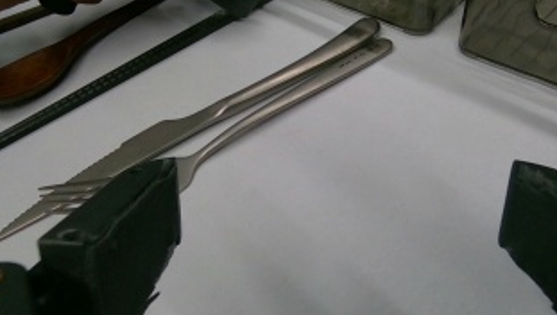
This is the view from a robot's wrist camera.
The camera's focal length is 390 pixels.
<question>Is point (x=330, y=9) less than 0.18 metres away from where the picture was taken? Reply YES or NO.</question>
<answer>NO.</answer>
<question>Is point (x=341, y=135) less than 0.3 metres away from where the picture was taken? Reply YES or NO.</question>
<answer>YES.</answer>
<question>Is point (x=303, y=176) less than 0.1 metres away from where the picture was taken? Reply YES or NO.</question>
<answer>NO.</answer>
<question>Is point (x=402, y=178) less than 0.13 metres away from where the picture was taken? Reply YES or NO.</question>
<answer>NO.</answer>
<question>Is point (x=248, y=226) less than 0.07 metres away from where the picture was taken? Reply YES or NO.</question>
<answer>NO.</answer>
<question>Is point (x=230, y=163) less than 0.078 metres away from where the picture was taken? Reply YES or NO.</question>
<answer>NO.</answer>
